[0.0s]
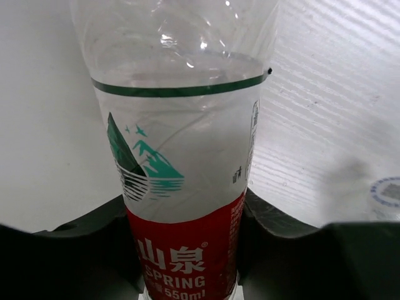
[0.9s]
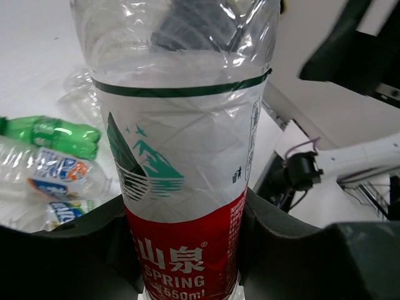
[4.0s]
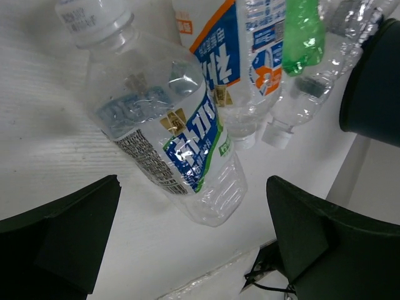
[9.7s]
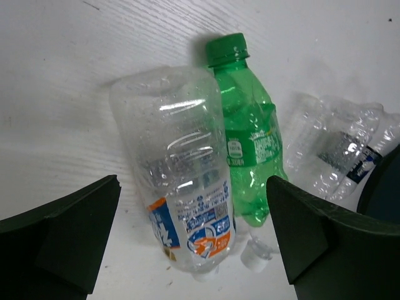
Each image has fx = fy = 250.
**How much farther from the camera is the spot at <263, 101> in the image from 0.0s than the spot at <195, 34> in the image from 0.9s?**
3.6 inches

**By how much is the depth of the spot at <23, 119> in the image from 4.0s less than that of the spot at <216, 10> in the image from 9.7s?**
1.6 inches

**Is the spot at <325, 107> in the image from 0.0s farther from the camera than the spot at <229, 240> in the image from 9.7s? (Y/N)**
N

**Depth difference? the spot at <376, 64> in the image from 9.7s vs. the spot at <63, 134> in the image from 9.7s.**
5.2 inches

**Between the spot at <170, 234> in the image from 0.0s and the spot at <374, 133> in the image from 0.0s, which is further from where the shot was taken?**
The spot at <374, 133> in the image from 0.0s

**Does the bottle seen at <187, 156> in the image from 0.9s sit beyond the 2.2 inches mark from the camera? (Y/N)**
Y

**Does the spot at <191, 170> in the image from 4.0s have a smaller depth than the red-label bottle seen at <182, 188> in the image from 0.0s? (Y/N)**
N

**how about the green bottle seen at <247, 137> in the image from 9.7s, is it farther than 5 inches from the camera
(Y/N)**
Y

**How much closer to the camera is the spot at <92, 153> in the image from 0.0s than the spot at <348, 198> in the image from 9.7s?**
9.0 inches

